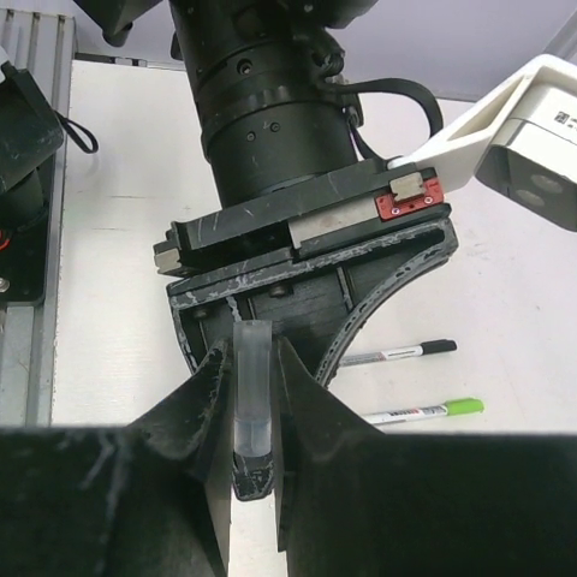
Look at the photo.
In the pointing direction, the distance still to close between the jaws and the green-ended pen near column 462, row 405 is 12.0 centimetres.
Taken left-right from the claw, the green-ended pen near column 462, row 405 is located 19.7 centimetres to the right.
